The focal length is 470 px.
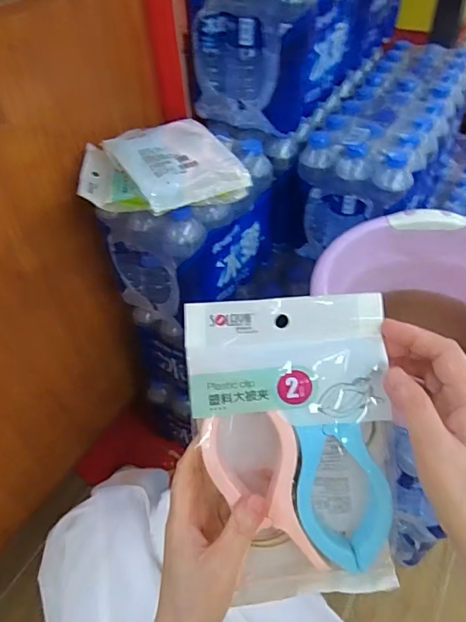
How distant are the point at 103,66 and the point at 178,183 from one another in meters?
0.223

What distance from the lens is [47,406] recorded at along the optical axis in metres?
0.830

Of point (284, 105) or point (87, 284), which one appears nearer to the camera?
point (284, 105)

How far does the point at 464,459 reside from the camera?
267 millimetres

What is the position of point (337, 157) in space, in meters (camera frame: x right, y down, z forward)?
(0.160, -0.236, 0.719)

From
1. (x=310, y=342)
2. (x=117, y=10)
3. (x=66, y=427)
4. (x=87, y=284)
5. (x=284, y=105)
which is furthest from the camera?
(x=66, y=427)

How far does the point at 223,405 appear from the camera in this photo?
1.035 feet

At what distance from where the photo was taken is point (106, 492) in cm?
59.1

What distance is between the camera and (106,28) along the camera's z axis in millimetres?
628

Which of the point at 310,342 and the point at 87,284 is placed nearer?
the point at 310,342

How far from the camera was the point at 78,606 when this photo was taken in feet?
1.688

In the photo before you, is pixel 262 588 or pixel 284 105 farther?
pixel 284 105

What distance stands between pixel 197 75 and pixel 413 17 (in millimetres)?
563

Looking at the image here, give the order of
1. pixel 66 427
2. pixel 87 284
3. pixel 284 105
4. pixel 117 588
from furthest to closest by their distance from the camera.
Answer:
1. pixel 66 427
2. pixel 87 284
3. pixel 284 105
4. pixel 117 588

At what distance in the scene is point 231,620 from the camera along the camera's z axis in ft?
1.538

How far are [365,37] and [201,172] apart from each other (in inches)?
19.90

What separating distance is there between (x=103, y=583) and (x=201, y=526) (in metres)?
0.269

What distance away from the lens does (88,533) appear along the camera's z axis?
0.550 metres

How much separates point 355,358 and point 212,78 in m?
0.570

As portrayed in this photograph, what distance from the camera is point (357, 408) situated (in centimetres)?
31.4

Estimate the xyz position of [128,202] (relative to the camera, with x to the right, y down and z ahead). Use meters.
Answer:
(-0.136, -0.142, 0.608)

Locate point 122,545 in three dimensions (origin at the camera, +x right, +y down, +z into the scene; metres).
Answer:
(-0.127, 0.269, 0.535)

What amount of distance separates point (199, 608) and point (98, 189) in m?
0.512
